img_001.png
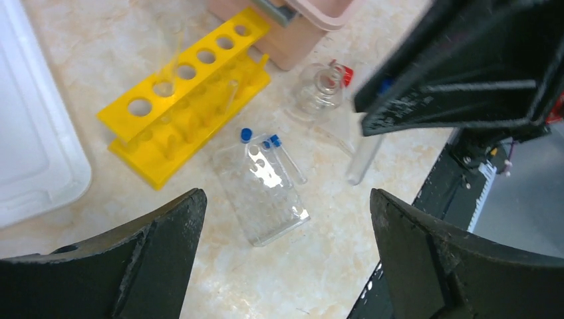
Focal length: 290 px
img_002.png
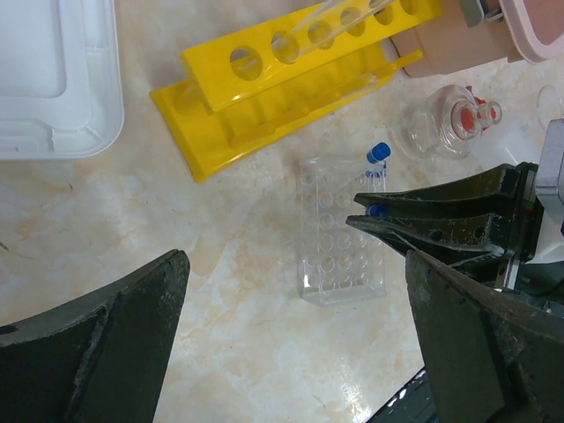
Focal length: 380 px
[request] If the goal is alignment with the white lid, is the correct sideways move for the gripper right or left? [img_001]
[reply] left
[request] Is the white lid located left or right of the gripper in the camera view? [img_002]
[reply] left
